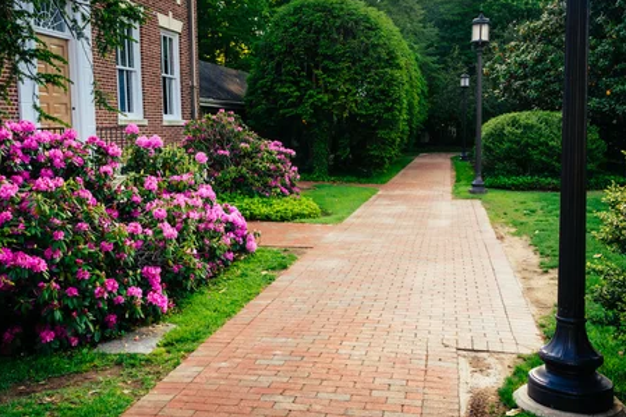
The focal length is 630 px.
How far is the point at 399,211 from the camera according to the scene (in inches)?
586

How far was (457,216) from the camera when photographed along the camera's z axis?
45.6ft

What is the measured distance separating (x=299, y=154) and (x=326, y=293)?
18.5m

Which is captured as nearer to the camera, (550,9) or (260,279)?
(260,279)

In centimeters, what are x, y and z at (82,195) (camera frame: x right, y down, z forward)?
(-221, -12, 593)

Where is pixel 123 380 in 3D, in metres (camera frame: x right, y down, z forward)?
(-1.47, 1.33, 4.83)

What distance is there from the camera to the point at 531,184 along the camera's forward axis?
19.9m

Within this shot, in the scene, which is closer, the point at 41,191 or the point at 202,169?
the point at 41,191

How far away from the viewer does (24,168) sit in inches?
255

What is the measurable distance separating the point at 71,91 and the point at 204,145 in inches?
166

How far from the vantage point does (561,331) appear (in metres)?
4.38

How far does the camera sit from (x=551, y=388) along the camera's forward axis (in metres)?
4.29

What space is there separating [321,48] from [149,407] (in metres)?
19.4

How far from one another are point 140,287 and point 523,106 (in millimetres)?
21622

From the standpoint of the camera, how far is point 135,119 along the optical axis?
14.5 meters

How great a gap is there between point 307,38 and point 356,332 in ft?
59.1

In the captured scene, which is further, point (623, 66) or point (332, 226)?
point (623, 66)

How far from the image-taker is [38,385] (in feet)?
15.4

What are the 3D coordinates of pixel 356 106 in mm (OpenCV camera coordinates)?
(1532, -3633, 22488)

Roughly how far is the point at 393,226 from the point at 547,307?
18.8ft

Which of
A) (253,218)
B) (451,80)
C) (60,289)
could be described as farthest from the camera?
(451,80)

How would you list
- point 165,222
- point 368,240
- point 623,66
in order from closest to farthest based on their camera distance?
point 165,222, point 368,240, point 623,66

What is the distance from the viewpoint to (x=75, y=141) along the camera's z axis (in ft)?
22.5
